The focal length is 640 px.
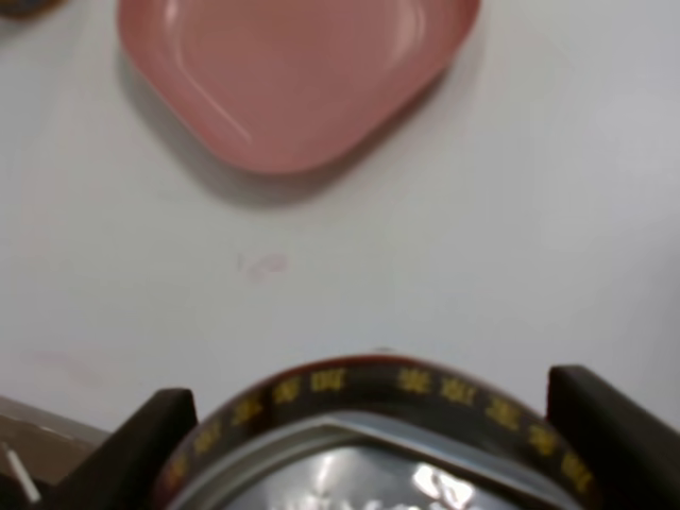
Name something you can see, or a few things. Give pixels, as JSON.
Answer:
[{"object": "pink plate", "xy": [292, 74]}]

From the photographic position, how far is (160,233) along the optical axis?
0.308 meters

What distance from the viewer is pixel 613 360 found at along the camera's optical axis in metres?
0.265

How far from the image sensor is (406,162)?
0.303 metres

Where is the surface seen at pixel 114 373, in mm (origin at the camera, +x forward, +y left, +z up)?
(291, 104, -51)

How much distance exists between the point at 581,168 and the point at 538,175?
1.9 cm

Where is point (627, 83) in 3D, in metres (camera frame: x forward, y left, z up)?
(0.301, -0.130, 0.081)

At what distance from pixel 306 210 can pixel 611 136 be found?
14.3cm

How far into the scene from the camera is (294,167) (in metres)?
0.307

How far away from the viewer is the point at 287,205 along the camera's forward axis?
0.998 feet

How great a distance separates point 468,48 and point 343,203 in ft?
0.324

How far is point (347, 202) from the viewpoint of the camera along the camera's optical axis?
0.301 m

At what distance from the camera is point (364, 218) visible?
297 mm

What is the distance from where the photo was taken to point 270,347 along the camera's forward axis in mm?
285

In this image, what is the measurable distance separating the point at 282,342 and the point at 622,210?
15.9 centimetres
